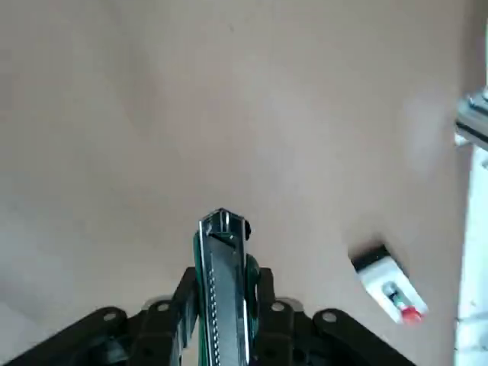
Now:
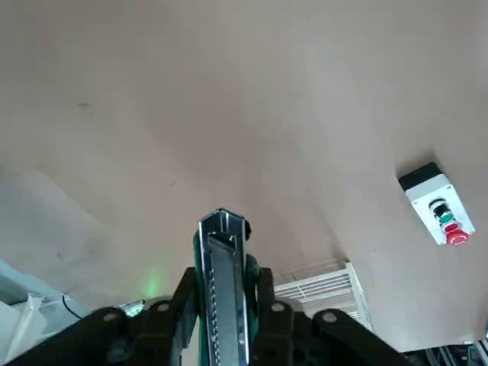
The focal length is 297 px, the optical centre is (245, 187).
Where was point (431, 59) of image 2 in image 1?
[371, 158]
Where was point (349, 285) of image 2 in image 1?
hidden
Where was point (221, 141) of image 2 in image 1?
[170, 231]
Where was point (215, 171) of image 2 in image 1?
[165, 260]
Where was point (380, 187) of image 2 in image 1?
[335, 268]
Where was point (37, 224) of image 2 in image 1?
out of view
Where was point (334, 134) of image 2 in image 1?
[286, 222]
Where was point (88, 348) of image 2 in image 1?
on the gripper
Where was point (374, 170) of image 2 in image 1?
[327, 253]
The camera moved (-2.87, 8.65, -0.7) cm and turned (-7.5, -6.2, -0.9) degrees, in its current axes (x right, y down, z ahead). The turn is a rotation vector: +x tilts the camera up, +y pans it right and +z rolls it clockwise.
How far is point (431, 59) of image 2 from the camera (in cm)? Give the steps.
Same point in image 1: (371, 158)
Lens distortion: small
Corrected for the turn = (371, 158) rotated by (7.5, 6.2, 0.9) degrees = (415, 118)
Parallax in y = 118 - 59 = 59 px
Pixels from centre = 118 - 187 = -69 px
Depth = (focal length * move down - pixels from centre * move ahead) / parallax = (297 * 8.65 - (-69) * (-0.7)) / 59 = (2569.05 - 48.3) / 59 = 2520.75 / 59 = 42.7 cm
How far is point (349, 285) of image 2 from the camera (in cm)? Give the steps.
Same point in image 1: hidden, so can't triangulate
Depth by eye ≈ 81.3 cm
